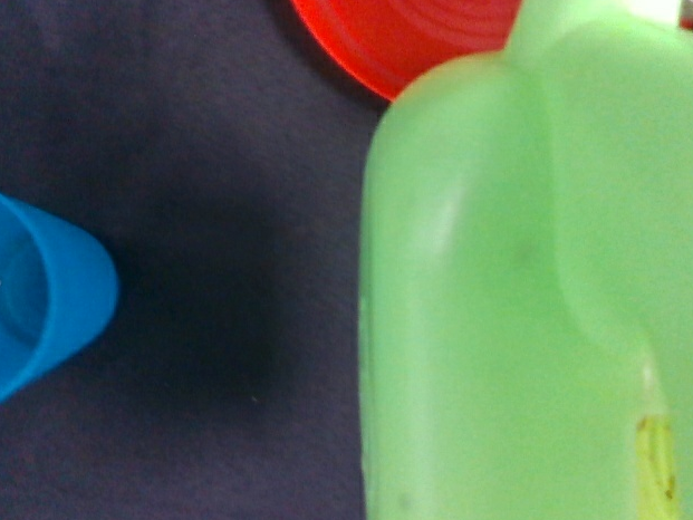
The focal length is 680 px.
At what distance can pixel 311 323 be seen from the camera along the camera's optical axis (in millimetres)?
297

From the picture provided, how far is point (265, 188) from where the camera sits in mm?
297

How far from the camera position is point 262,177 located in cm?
29.7

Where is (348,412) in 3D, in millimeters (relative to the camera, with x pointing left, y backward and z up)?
(-1, -296, -67)

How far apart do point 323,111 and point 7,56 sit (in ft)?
0.46

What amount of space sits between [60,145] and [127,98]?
0.04 meters

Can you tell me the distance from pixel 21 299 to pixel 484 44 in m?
0.23

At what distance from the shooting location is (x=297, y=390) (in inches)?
11.69

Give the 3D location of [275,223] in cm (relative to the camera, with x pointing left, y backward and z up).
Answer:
(3.1, -29.7, 1.6)

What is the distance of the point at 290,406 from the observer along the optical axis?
0.30m

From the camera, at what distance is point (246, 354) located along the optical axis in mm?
298

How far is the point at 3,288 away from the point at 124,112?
0.09 metres

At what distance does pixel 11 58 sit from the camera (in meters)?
0.30

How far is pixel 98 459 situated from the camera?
0.984 feet

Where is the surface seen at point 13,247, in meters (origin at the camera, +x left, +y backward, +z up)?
(0.145, -0.300, 0.006)

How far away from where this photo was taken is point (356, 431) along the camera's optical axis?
296 mm

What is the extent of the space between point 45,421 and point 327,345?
0.419ft
